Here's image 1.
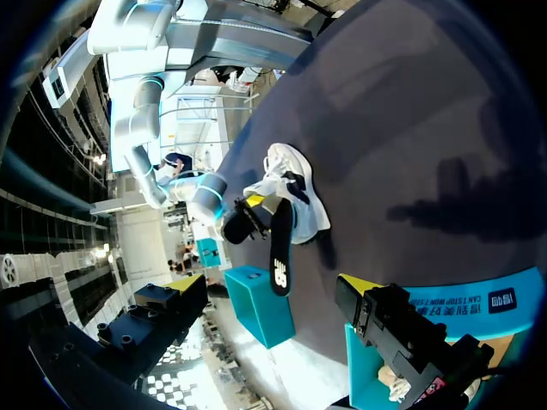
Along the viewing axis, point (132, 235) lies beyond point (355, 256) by 471 centimeters.
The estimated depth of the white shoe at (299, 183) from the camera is 42 centimeters.
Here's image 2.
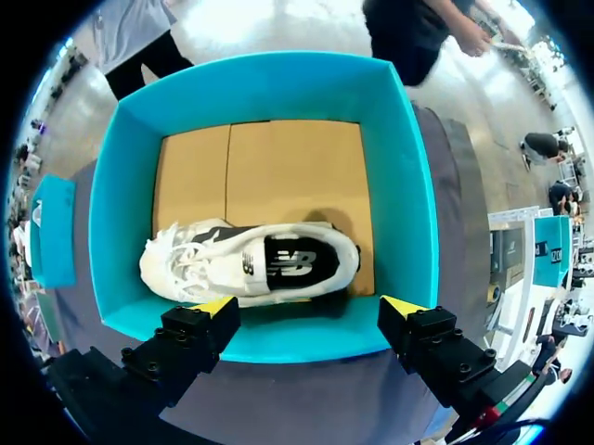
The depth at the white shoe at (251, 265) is 17 centimeters.
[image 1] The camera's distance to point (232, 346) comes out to 565 centimeters.
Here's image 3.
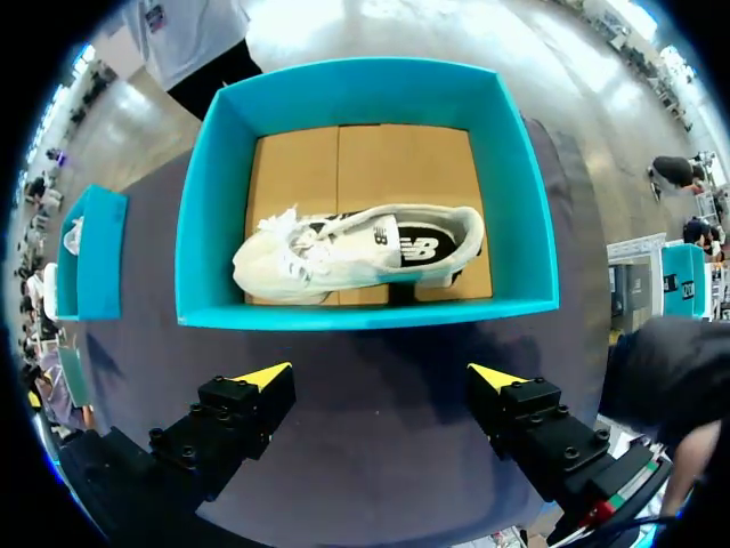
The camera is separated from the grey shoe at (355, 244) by 22 centimeters.
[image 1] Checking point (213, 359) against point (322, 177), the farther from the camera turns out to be point (213, 359).
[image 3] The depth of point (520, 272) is 24 centimeters.
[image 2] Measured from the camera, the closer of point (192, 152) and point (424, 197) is point (424, 197).
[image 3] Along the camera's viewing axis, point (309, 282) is 23 centimeters out.
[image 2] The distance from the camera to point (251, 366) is 25 centimeters.
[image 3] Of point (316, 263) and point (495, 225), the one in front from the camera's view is point (316, 263).
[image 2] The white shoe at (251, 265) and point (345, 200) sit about 17 centimeters from each other.
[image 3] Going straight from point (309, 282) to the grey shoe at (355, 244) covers 6 centimeters.
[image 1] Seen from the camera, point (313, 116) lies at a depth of 42 centimeters.
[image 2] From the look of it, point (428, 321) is 7 centimeters from the camera.
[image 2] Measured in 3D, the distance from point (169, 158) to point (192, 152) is 5 centimeters.
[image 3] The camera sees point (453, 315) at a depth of 18 centimeters.
